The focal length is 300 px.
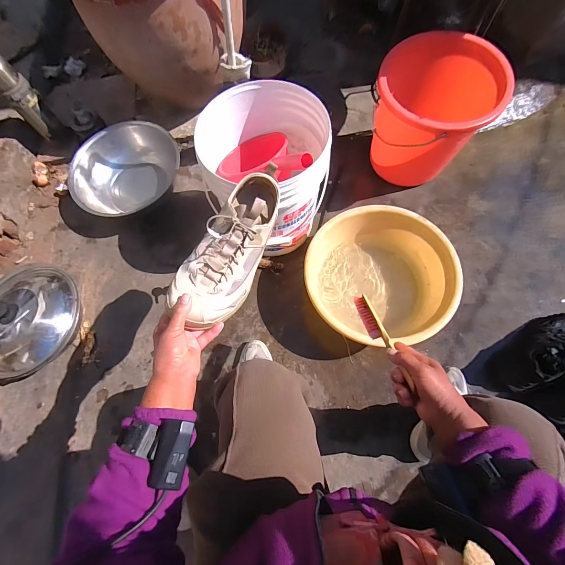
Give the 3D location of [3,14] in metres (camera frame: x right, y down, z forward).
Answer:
(-1.332, -1.273, 1.440)

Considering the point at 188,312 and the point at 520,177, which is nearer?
the point at 188,312

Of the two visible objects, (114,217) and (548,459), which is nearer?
(548,459)

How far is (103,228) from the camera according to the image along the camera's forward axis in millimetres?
1087

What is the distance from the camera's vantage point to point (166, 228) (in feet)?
3.554

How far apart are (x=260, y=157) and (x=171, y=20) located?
1.375 feet

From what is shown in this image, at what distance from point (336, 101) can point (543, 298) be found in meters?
1.010

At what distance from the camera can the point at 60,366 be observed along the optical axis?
2.954 feet

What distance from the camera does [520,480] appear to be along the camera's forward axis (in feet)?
1.031

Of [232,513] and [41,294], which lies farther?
[41,294]

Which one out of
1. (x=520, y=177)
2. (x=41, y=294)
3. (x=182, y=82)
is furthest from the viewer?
(x=520, y=177)

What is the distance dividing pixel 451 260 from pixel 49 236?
4.481ft

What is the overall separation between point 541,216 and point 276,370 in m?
1.145

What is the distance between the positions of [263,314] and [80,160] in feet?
2.902

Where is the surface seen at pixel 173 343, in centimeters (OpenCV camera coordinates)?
(-14.9, 8.5, 40.0)

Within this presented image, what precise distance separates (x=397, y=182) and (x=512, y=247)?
0.429 meters

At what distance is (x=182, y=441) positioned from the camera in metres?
0.318

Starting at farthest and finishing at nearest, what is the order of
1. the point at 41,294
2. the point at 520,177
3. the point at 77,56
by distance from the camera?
the point at 77,56 → the point at 520,177 → the point at 41,294

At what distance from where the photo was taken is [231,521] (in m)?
0.372

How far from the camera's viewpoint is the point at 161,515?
303 millimetres

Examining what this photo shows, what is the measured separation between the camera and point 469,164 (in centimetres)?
117.5

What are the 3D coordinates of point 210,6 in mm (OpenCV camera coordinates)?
(-204, -765, 871)

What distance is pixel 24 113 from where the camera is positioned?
3.523ft
